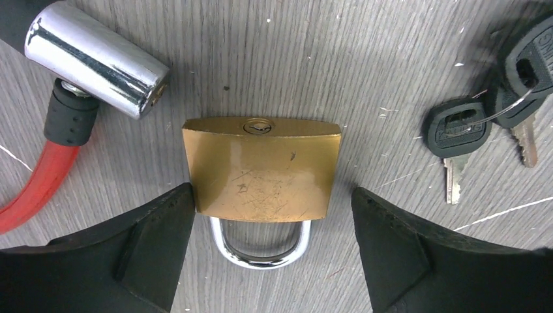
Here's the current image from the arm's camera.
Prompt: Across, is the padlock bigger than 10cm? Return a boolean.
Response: False

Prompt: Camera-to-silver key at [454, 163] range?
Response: The camera is 13.8cm from the silver key at [454, 163].

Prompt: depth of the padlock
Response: It's about 11.8cm away.

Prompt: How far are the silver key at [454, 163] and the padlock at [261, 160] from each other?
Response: 9.6cm

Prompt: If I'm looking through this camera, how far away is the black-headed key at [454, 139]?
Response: Its depth is about 12.5cm.

